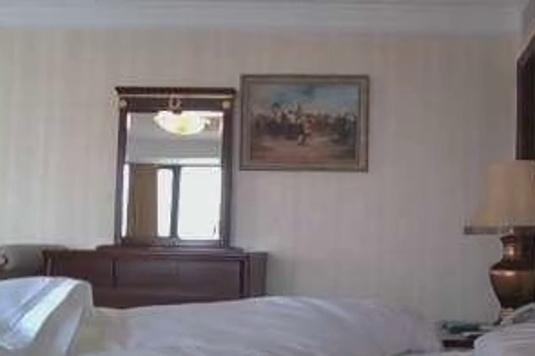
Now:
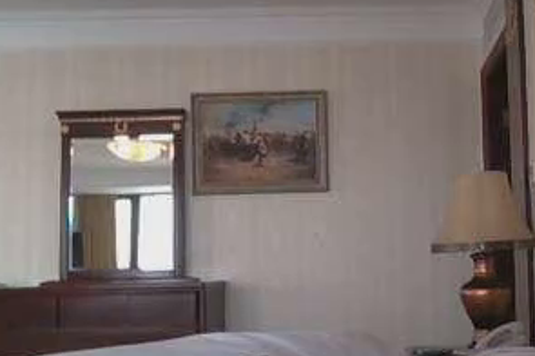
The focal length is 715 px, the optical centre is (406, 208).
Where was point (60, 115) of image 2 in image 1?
[119, 90]
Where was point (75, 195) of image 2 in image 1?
[129, 164]
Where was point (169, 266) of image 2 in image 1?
[215, 235]
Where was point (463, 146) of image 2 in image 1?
[497, 133]
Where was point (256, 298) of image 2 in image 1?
[296, 269]
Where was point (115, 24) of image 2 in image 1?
[171, 5]
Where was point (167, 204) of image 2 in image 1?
[213, 176]
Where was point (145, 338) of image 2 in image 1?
[193, 302]
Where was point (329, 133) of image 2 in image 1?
[369, 116]
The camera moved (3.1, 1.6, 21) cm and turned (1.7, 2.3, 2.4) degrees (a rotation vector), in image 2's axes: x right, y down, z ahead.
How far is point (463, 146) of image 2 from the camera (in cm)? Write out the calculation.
In image 1: (497, 133)
Lens distortion: small
With the camera's turn undone = (497, 133) rotated by (-1.7, -2.3, -2.4) degrees = (465, 152)
Parallax in y = 152 - 146 = 6 px, too small to triangulate
Estimated depth ≈ 409.9 cm
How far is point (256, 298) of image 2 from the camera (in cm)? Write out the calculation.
In image 1: (296, 269)
Lens distortion: small
With the camera's turn undone = (296, 269) rotated by (-1.7, -2.3, -2.4) degrees = (269, 296)
Parallax in x = 269 - 256 = 13 px
Pixels from centre = 269 - 406 = -137 px
Depth = (focal length · move right - pixels from centre · move ahead) / parallax = (715 · 3.1 - (-137) · 21) / 13 = (2216.5 - (-2877)) / 13 = 5093.5 / 13 = 391.8 cm
